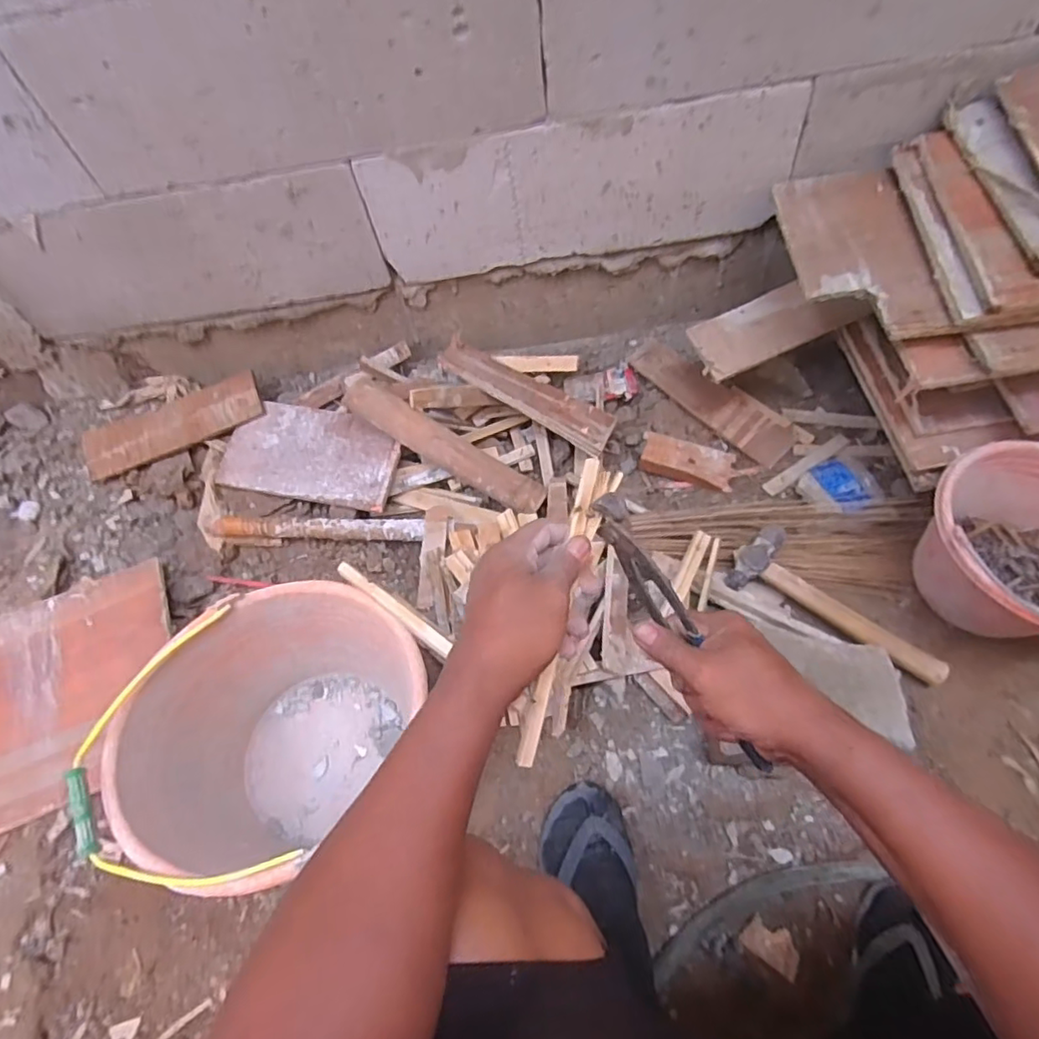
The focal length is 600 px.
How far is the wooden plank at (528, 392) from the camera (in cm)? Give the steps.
Endpoints: (441, 355), (609, 439)
Real size: about 31.8 cm
Apparent size = sqrt((609 - 441)^2 + (439 - 355)^2) = 188 px
Depth = focal length * real size / apparent size = 600 * 31.8 / 188 = 101.5 cm
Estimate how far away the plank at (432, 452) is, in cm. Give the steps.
Endpoints: (345, 388), (539, 508)
Real size: about 36.6 cm
Apparent size = sqrt((539 - 345)^2 + (508 - 388)^2) = 228 px
Depth = focal length * real size / apparent size = 600 * 36.6 / 228 = 96.3 cm
